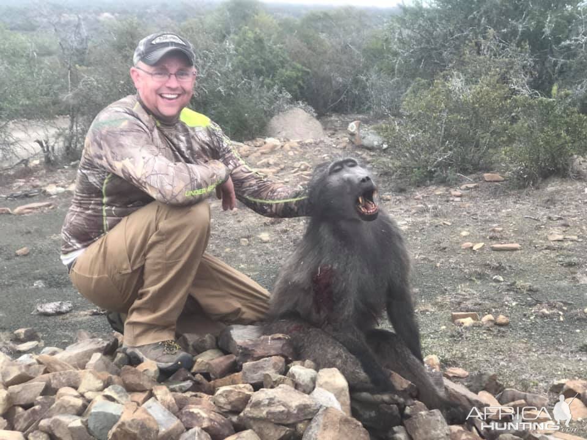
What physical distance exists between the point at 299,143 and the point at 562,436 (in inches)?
273

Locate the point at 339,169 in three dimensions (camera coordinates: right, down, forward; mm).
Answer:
(215, -235, 2676)

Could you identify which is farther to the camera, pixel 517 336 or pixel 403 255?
pixel 517 336

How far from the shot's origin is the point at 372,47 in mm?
12438

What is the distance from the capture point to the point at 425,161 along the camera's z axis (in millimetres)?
6746

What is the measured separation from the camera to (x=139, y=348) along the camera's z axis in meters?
2.65

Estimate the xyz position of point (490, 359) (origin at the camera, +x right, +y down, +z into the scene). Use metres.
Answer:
(1.05, 0.74, 3.06)

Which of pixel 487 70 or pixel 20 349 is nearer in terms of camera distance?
pixel 20 349

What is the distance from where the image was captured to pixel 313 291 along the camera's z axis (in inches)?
100

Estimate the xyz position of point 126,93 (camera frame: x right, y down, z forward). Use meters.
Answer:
(-2.60, -1.98, 8.95)

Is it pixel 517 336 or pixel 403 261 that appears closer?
pixel 403 261

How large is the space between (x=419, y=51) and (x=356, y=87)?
1.85m

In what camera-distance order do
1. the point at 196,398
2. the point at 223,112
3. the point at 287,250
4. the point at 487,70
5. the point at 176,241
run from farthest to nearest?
the point at 223,112 > the point at 487,70 > the point at 287,250 > the point at 176,241 > the point at 196,398

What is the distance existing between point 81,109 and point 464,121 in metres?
5.99

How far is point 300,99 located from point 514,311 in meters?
8.59

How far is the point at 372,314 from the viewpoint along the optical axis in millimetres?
2703

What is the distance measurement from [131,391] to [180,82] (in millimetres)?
1383

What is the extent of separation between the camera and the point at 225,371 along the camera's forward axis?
8.15ft

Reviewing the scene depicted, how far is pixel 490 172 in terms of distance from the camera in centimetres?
669

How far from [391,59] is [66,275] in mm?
8215

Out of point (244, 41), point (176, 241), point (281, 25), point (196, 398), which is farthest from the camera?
point (281, 25)

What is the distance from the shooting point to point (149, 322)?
2.67 meters

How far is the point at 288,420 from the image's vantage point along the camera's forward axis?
1912 millimetres
